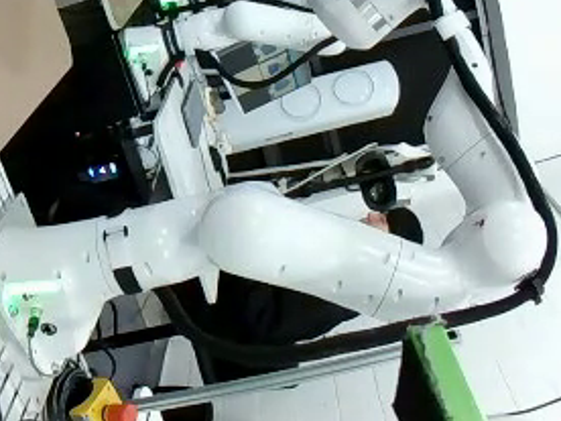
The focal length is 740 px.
- the point at x=43, y=415 camera distance: 95.5 centimetres
- depth reading for the point at x=340, y=137: 530.1 centimetres
- less depth (the point at x=338, y=265 vs the point at x=7, y=125): the point at x=7, y=125
- dist the point at x=340, y=137 to the point at x=338, y=265: 448.0 centimetres
- camera range to the point at x=125, y=9: 195.3 centimetres
- the point at x=94, y=265 vs the point at x=212, y=177 farther: the point at x=212, y=177
